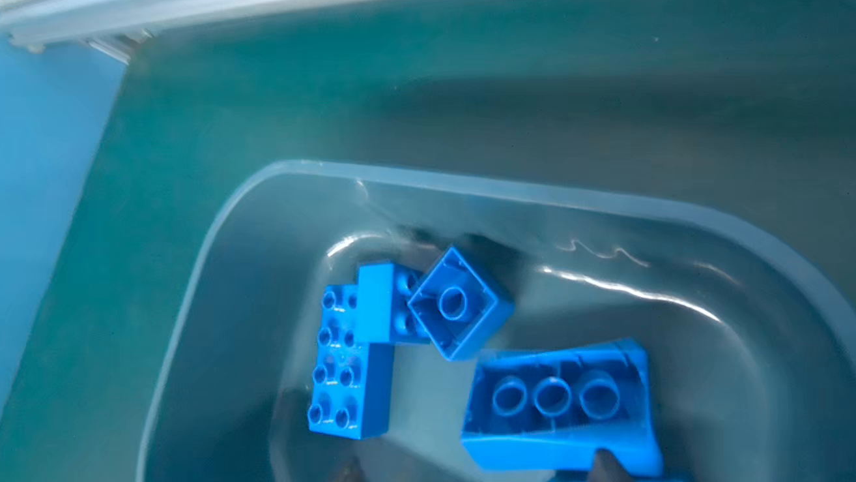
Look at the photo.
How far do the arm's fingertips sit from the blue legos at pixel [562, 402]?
67 mm.
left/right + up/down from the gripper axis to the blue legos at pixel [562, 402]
Right: 35 mm and down: 31 mm.
